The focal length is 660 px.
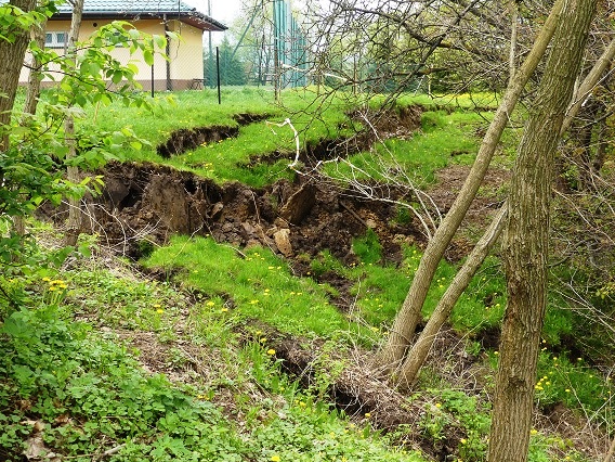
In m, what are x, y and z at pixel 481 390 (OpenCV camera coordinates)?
(2.08, 1.91, 8.04)

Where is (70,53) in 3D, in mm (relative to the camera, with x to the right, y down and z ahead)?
(-1473, -1102, 4065)

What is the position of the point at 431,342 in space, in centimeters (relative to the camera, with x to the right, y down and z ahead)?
(136, 122, 735)

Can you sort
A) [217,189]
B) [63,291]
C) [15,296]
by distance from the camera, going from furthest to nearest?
[217,189] > [63,291] > [15,296]

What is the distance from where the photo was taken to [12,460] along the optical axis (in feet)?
12.9

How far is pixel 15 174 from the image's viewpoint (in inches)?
153

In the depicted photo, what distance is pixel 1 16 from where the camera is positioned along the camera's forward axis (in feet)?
11.6

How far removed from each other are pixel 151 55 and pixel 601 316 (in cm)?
716

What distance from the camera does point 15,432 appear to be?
13.5 ft

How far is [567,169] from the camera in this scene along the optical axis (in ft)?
32.3

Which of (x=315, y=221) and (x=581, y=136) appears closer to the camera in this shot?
(x=581, y=136)

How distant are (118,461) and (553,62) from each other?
3488 mm

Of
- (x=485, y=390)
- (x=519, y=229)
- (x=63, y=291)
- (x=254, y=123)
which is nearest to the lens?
(x=519, y=229)

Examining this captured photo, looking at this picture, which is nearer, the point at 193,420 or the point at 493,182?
the point at 193,420

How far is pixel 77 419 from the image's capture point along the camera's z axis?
4462mm

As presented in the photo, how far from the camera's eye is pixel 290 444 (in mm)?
5035

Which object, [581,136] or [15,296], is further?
[581,136]

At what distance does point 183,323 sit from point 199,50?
2225 centimetres

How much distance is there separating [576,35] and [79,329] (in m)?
4.39

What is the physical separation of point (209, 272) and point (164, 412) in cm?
433

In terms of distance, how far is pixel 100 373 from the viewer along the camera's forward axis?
5000mm

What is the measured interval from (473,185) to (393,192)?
6.29m

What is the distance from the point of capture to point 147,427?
180 inches
